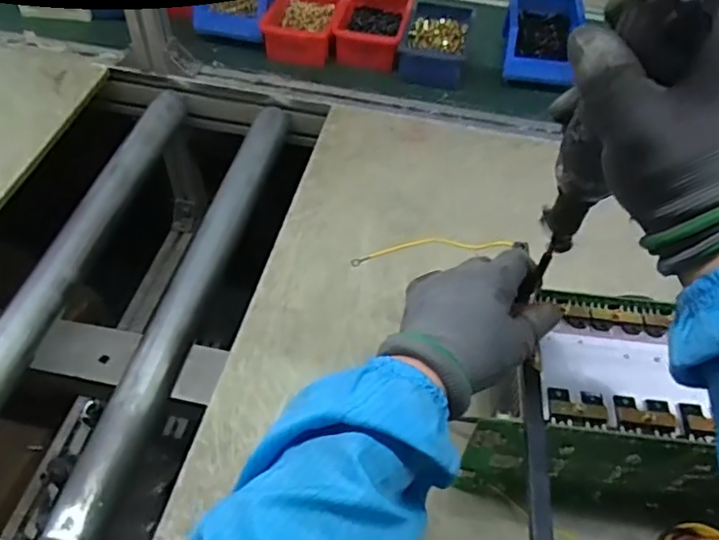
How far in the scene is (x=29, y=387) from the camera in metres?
0.945

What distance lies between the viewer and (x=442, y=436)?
32.2cm

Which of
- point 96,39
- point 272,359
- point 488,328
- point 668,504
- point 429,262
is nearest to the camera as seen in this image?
point 488,328

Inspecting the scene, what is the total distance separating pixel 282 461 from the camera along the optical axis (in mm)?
321

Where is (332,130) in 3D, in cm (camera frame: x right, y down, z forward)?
(-3.5, -18.0, 78.0)

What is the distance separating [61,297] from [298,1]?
0.573m

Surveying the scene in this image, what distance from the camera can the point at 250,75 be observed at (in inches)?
33.83

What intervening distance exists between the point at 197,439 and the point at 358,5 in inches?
27.15

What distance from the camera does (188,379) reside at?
0.817m

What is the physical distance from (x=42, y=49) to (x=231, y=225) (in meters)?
0.424

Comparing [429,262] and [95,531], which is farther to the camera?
[429,262]

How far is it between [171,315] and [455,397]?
36.9cm

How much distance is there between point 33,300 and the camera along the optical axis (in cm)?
60.9

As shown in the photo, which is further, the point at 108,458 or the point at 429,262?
the point at 429,262

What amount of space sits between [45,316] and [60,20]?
53.0 cm

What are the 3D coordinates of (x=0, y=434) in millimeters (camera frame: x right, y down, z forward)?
(-543, 249, 895)

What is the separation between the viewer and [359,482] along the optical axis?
0.296 meters

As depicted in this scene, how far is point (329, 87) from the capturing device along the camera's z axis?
33.38 inches

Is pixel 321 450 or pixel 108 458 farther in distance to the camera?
pixel 108 458

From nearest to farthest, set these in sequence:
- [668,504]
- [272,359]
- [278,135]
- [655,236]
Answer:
[655,236]
[668,504]
[272,359]
[278,135]

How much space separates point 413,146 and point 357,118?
9.6 centimetres

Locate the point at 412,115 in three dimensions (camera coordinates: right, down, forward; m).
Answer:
(0.072, -0.208, 0.821)

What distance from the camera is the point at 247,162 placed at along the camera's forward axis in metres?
0.765
